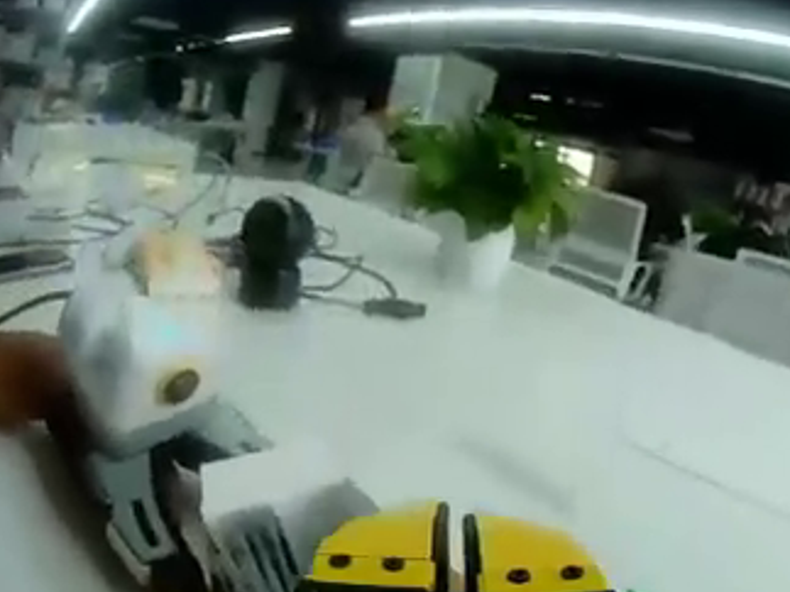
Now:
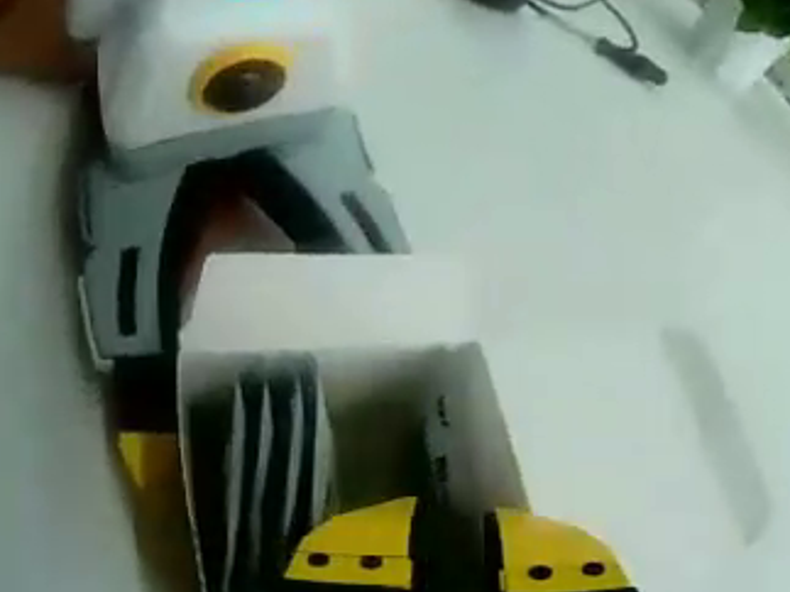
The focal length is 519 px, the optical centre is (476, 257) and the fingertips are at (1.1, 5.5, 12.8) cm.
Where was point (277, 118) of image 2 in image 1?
[195, 406]
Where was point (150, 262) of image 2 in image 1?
[151, 505]
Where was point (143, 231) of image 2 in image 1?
[139, 489]
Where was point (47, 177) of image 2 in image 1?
[30, 489]
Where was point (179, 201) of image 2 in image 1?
[152, 470]
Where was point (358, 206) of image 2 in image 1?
[256, 447]
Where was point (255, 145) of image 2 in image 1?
[184, 428]
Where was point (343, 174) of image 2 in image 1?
[236, 434]
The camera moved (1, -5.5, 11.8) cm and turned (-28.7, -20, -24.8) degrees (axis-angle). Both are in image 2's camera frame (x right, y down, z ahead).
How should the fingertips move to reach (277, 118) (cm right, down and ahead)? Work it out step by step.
Match in image 1: (195, 406)
Lens distortion: too large to triangulate
Estimated depth: about 14.5 cm
Right of the camera: about -6.0 cm
Down from the camera: about -4.2 cm
From the fingertips = (right, down, depth) - fingertips = (-6.0, -4.2, 14.5) - (1.1, 5.5, 12.8) = (-7.1, -9.7, 1.7) cm
Would the fingertips close on that exact spot? no
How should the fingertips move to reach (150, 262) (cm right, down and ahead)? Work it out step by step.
Match in image 1: (151, 505)
Lens distortion: too large to triangulate
Estimated depth: about 13.5 cm
Right of the camera: about -9.9 cm
Down from the camera: about 0.2 cm
From the fingertips = (right, down, depth) - fingertips = (-9.9, 0.2, 13.5) - (1.1, 5.5, 12.8) = (-11.0, -5.3, 0.7) cm
Would the fingertips close on that exact spot? no
